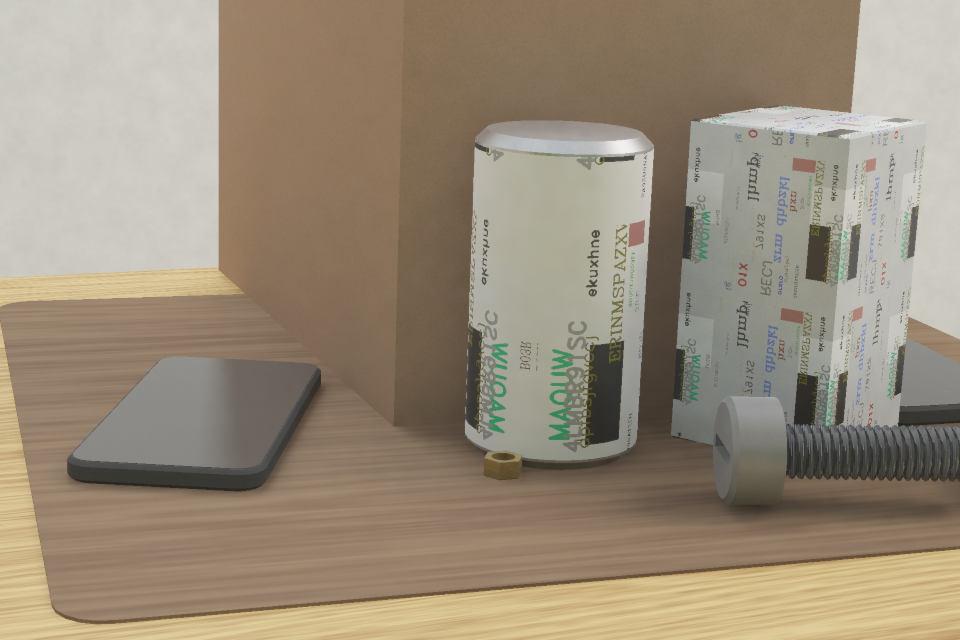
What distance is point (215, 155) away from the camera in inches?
157.86

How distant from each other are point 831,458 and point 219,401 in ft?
0.784

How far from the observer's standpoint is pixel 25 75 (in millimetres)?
3948

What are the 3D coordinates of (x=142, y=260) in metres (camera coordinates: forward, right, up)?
(4.060, -0.786, 0.139)

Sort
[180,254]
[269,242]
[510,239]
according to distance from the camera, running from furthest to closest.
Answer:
[180,254] > [269,242] > [510,239]

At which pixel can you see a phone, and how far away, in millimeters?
(199, 425), 654 millimeters

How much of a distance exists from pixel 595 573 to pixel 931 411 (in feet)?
0.751

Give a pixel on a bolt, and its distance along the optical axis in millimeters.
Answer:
(784, 450), 594 millimeters

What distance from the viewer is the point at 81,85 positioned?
3.959 meters

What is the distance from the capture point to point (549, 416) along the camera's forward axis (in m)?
0.635

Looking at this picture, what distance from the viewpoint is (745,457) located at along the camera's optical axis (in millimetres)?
593

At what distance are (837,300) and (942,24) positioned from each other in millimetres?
3564

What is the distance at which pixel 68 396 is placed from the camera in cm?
71.4

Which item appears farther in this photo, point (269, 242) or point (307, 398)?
point (269, 242)

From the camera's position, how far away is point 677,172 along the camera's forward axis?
0.709 metres

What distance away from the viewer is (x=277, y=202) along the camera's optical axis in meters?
0.835

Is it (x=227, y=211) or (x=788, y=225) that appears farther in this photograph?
(x=227, y=211)

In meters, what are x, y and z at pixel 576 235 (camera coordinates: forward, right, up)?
(0.620, 0.034, 0.030)

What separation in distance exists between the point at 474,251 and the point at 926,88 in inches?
141.38
